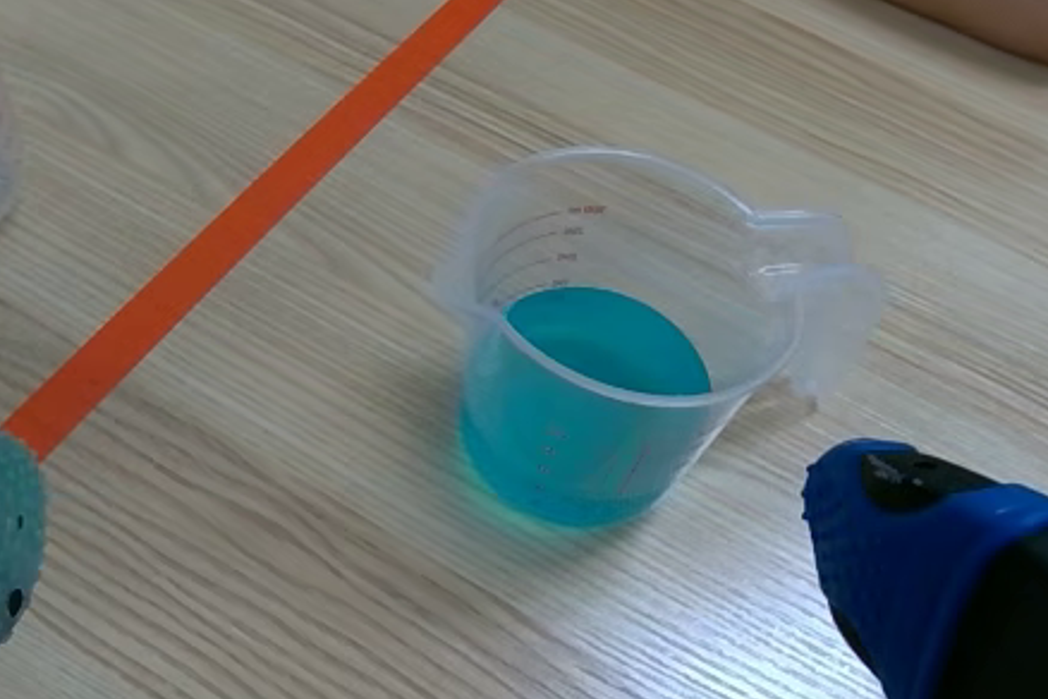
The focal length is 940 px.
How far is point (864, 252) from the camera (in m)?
0.393
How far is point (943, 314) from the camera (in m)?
0.382
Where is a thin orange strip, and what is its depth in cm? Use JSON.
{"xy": [58, 405], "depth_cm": 31.3}
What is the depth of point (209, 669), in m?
0.279
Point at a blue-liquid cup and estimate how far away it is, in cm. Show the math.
Pixel: (628, 300)
Opposite edges: (463, 415), (762, 213)
Size in pixels = sqrt((762 - 463)^2 + (415 - 213)^2) = 361 px
Physical size ≈ 10.9 cm
Depth = focal length * physical size / size in pixels = 940 * 10.9 / 361 = 28.4 cm
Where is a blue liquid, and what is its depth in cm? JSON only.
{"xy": [575, 456], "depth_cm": 26.5}
